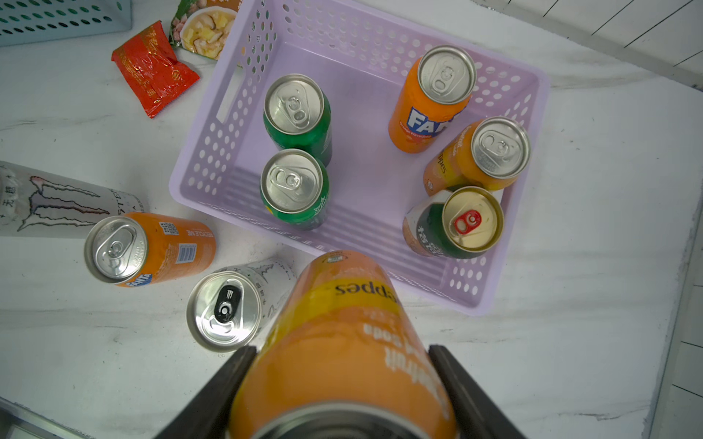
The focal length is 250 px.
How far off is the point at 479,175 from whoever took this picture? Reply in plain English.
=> Somewhere near 224 mm.
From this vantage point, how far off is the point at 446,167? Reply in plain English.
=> Close to 258 mm.
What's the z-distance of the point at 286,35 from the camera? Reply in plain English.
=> 334 mm, roughly.
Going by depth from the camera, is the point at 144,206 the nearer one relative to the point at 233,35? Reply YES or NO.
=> NO
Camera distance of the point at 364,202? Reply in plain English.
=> About 330 mm from the camera.
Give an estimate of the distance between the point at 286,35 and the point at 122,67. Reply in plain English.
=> That's roughly 225 mm.
